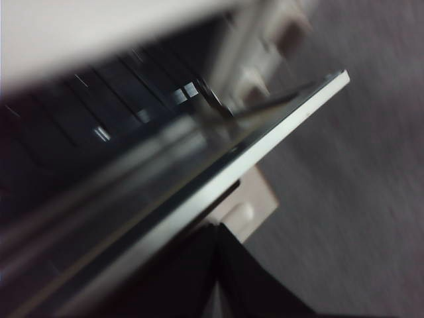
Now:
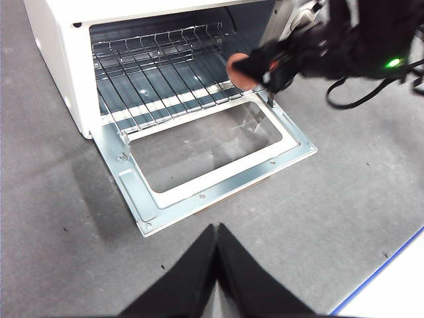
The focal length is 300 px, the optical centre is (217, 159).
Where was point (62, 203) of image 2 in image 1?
out of view
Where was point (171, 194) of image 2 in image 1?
out of view
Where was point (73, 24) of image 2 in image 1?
out of view
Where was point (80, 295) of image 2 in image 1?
out of view
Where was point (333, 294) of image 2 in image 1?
out of view
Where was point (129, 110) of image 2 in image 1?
out of view
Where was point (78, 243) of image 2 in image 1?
out of view
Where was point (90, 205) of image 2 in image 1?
out of view
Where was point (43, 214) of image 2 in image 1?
out of view
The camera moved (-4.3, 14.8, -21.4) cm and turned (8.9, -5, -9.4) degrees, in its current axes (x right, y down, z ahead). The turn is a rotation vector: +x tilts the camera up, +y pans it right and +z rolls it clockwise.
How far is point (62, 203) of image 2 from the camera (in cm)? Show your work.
In image 1: out of view, so can't triangulate
Estimated depth: about 37.4 cm
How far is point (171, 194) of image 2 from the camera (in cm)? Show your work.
In image 1: out of view, so can't triangulate
Estimated depth: about 37.2 cm
